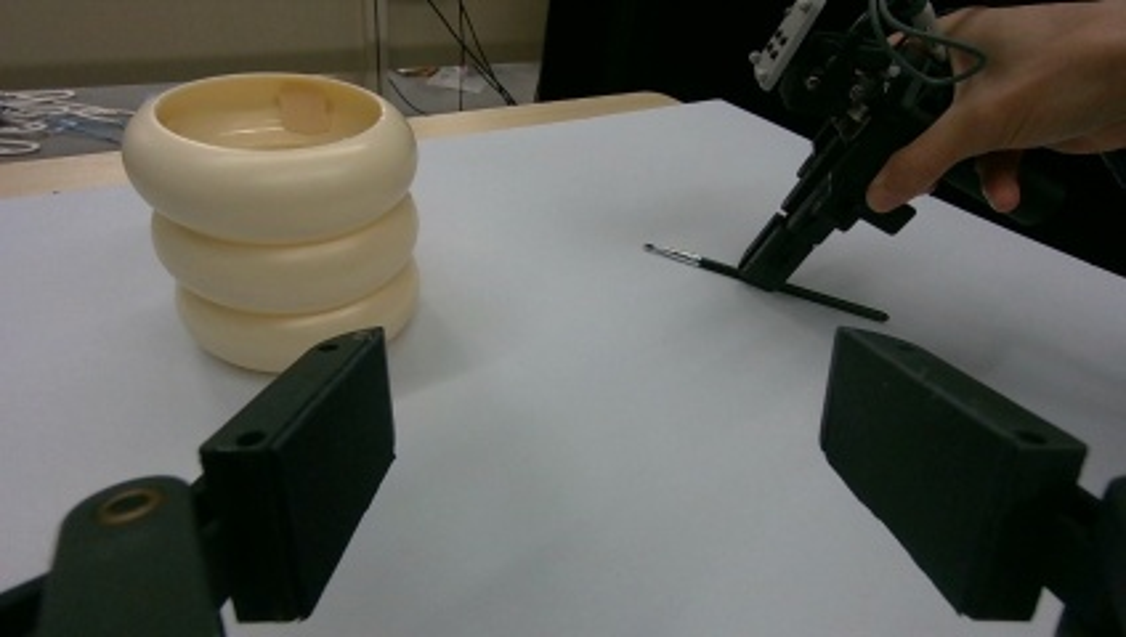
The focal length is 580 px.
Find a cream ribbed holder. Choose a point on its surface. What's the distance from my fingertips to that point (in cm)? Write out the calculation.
Where the fingertips would meet: pixel (612, 356), depth: about 11.4 cm
Cream ribbed holder: pixel (272, 155), depth: about 19.3 cm
Forward = object depth - fingertip depth = 19.3 - 11.4 = 7.9 cm
Right of the fingertips: about -10.8 cm
Down from the fingertips: about -6.3 cm
Total distance = sqrt(forward^2 + right^2 + down^2) = sqrt(7.9^2 + (-10.8)^2 + (-6.3)^2) = 14.8 cm
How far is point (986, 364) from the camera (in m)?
0.33
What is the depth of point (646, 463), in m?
0.24
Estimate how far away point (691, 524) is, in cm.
21.8
